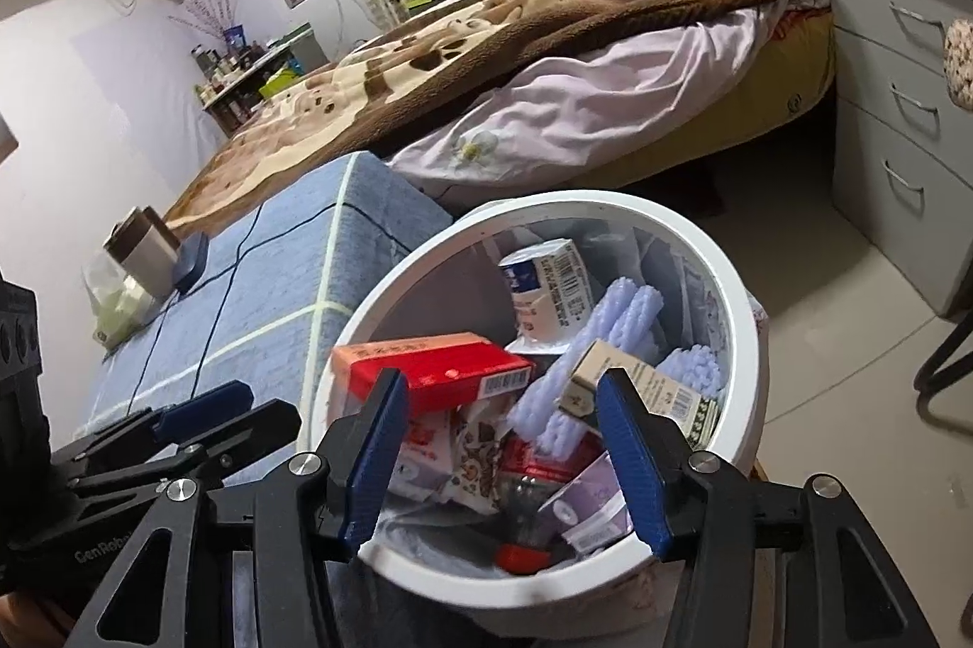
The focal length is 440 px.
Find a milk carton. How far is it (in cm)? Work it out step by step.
Location: (551, 291)
Edges: (514, 307), (590, 285)
Apparent size = sqrt((590 - 514)**2 + (307 - 285)**2) = 79 px
Actual size ~ 4.9 cm
Distance from the camera = focal length * actual size / apparent size = 440 * 4.9 / 79 = 27.3 cm
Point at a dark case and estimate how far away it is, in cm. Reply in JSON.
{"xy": [188, 254], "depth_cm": 52.6}
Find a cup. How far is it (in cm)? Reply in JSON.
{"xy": [142, 247], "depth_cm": 47.7}
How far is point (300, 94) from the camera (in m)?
1.30
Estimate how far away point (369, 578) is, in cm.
18.7
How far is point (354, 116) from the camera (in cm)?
83.4
